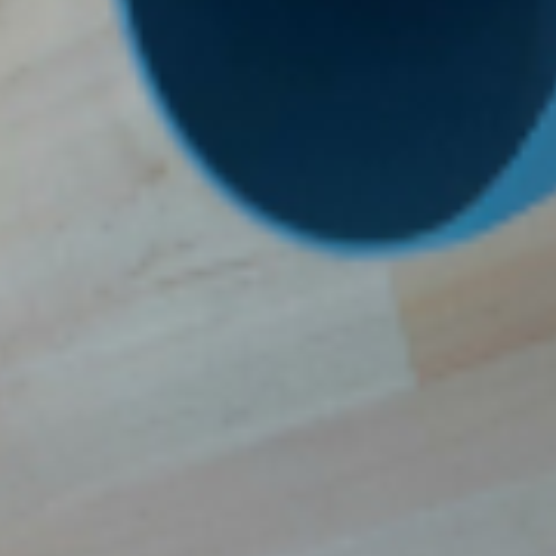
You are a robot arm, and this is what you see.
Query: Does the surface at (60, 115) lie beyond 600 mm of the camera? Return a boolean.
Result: False
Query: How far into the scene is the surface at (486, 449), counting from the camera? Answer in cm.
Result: 34.4
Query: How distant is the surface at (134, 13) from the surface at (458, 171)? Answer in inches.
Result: 2.3
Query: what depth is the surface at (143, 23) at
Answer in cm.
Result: 18.1
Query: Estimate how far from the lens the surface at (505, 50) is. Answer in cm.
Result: 21.0
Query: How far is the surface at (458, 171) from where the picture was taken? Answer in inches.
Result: 7.6
